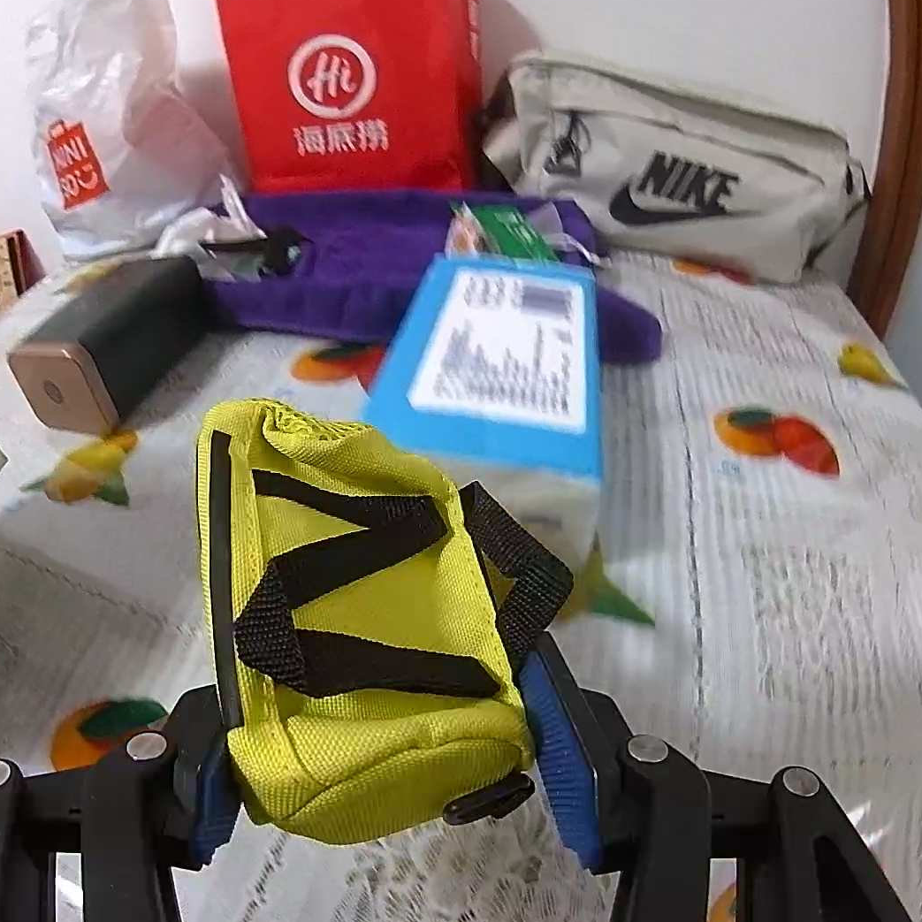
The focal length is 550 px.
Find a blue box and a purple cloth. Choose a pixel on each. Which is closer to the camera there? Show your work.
Blue box: at (486, 382), depth ≈ 19.9 cm
Purple cloth: at (369, 250), depth ≈ 42.4 cm
Comparison: 19.9 < 42.4
Closer to the camera: blue box
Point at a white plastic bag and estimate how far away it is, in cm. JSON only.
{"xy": [123, 155], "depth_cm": 40.4}
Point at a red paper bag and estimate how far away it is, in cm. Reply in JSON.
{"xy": [354, 67], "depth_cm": 37.5}
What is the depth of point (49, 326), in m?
0.28
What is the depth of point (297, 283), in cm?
31.8
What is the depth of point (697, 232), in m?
0.38
